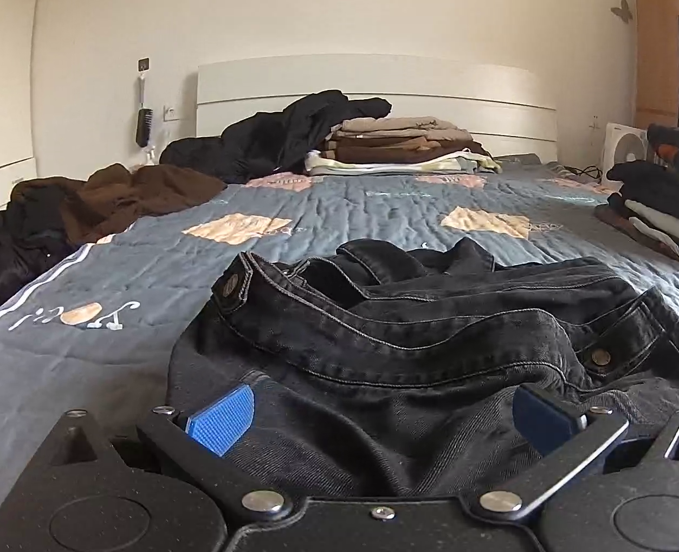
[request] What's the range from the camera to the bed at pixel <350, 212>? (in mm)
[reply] Maybe 885 mm.
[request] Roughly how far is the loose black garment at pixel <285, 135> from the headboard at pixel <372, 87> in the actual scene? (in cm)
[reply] Straight line: 57.9 cm.
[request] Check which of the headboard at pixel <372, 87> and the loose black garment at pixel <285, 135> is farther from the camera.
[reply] the headboard
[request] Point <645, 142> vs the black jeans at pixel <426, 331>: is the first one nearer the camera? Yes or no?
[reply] No
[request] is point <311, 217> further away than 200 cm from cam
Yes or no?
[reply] No
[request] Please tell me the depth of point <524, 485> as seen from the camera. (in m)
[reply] Somewhere near 0.058 m.
